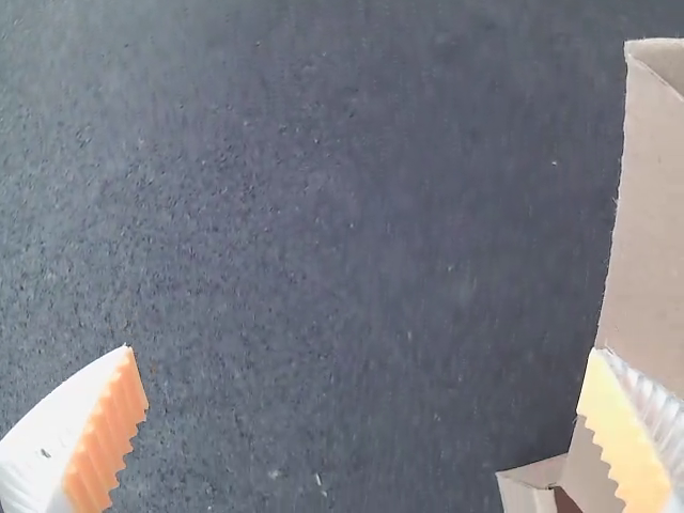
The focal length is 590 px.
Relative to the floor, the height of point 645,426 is 148 mm.
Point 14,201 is 0 mm above the floor.
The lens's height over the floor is 254 mm.
